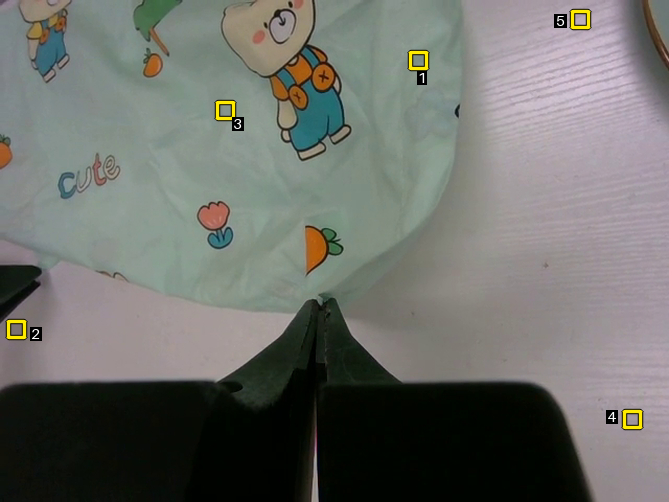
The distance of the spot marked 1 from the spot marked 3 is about 149 millimeters.
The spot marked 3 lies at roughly 310 millimeters from the camera.
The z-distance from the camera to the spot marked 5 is 210 millimeters.
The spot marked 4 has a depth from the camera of 227 millimeters.
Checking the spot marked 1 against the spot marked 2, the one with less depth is the spot marked 1.
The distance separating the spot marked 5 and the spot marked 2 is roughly 621 millimeters.
